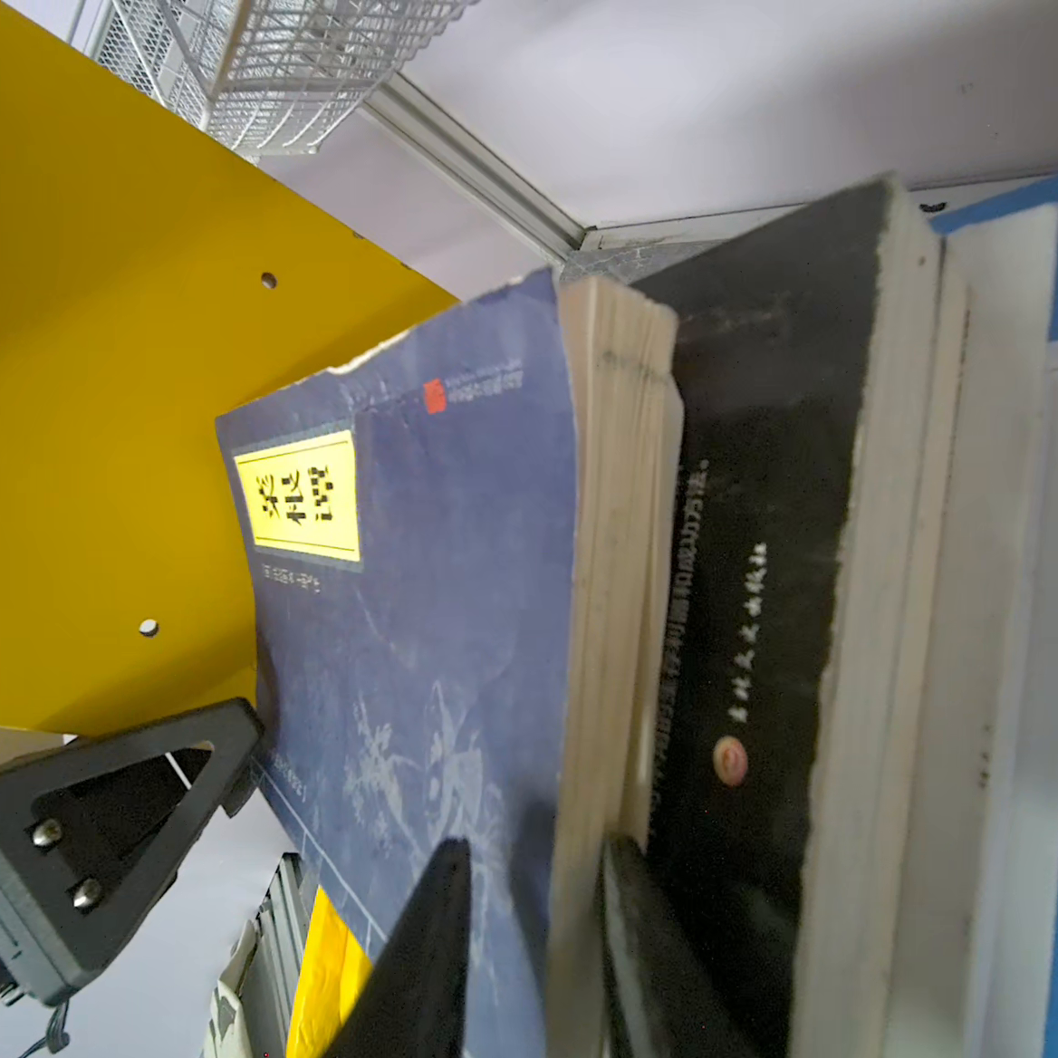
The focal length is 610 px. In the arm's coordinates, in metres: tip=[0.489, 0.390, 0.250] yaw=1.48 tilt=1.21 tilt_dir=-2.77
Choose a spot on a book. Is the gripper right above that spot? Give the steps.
Book: pixel (453, 481)
Spot straight below the gripper: (524, 871)
Gap right in the picture ≈ 0.007 m (as if seen from straight overhead; perspective puts the point's pixel left of the landing spot)
Gap up in the picture ≈ 0.055 m
Picture right, in the arm's axes = (cos(yaw), sin(yaw)) = (cos(1.48), sin(1.48)) = (0.091, 0.996)
Picture up, in the arm's axes = (-sin(yaw), cos(yaw)) = (-0.996, 0.091)
Move = gap right · picture right + gap up · picture up = 0.007 · (0.091, 0.996) + 0.055 · (-0.996, 0.091) = (-0.054, 0.012) m
Goal = tip + move = (0.489, 0.390) + (-0.054, 0.012) = (0.435, 0.402) m
Length of the move = √((-0.054)² + 0.012²) = 0.055 m
Lined up (within 0.02 m)? 0.055 ≥ 0.02, so no
